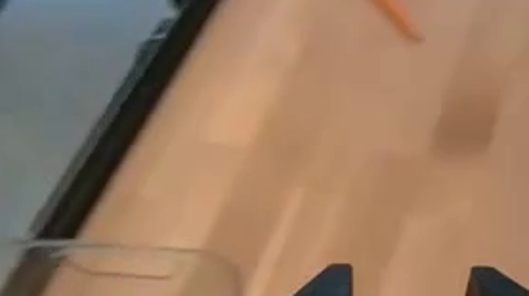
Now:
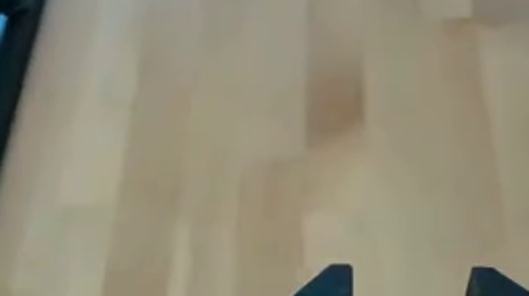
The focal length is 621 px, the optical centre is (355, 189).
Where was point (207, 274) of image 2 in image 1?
[306, 235]
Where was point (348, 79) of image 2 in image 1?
[484, 106]
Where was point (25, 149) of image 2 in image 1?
[189, 82]
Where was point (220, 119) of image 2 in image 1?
[359, 107]
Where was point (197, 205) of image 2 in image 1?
[316, 174]
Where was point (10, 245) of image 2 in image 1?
[152, 157]
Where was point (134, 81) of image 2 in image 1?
[296, 52]
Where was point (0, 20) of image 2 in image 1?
out of view
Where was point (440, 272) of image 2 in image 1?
out of view
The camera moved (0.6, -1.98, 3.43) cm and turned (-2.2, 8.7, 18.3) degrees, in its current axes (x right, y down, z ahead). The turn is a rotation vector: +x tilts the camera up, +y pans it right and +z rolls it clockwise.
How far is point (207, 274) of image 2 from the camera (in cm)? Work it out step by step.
In image 1: (306, 235)
Lens distortion: small
Without the rotation = (306, 235) rotated by (2.2, -8.7, -18.3) degrees = (225, 241)
Disparity in y = 241 - 274 = -33 px
Pixels from centre = 241 - 189 = 52 px
Depth = (focal length * move down - pixels from centre * move ahead) / disparity = (621 * (-1.98) - 52 * 3.43) / (-33) = (-1229.58 - 178.36) / (-33) = -1407.94 / (-33) = 42.7 cm
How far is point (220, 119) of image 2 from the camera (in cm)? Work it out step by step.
In image 1: (359, 107)
Lens distortion: small
Without the rotation = (359, 107) rotated by (2.2, -8.7, -18.3) degrees = (235, 100)
Disparity in y = 100 - 119 = -19 px
Pixels from centre = 100 - 189 = -89 px
Depth = (focal length * move down - pixels from centre * move ahead) / disparity = (621 * (-1.98) - (-89) * 3.43) / (-19) = (-1229.58 - (-305.27)) / (-19) = -924.31 / (-19) = 48.6 cm
